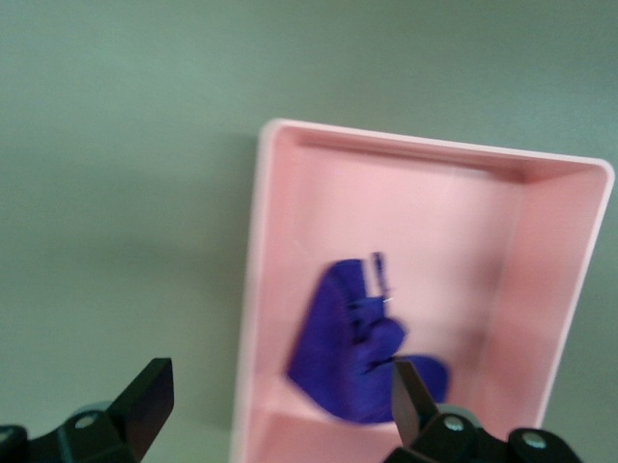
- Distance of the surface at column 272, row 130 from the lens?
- 26.2 cm
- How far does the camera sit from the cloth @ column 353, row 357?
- 34.3 cm
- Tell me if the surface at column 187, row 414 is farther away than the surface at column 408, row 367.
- Yes
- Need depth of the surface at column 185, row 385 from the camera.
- 42.2 cm
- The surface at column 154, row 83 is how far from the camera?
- 35.7 cm
